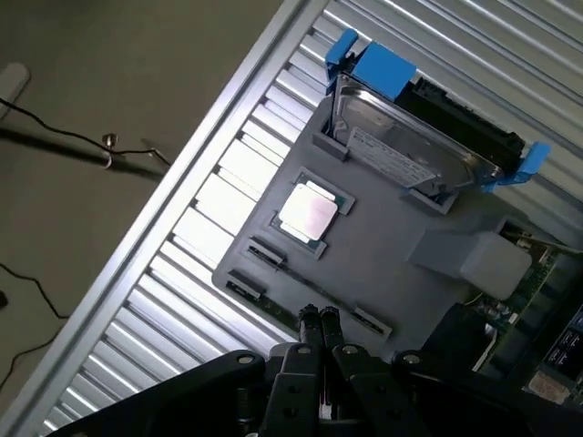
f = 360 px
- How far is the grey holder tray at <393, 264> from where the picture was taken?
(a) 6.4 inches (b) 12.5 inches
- b
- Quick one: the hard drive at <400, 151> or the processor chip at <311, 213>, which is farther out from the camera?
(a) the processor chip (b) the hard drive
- a
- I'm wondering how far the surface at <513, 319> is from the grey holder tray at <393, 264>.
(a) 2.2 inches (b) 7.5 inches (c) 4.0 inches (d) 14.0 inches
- c
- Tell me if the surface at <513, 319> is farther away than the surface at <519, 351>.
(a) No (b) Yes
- a
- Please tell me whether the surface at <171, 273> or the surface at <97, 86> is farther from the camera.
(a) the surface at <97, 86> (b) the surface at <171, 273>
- a
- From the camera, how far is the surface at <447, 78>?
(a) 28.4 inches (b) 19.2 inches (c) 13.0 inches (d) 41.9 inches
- c
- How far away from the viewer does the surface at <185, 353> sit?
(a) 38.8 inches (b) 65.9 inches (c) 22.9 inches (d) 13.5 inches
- d
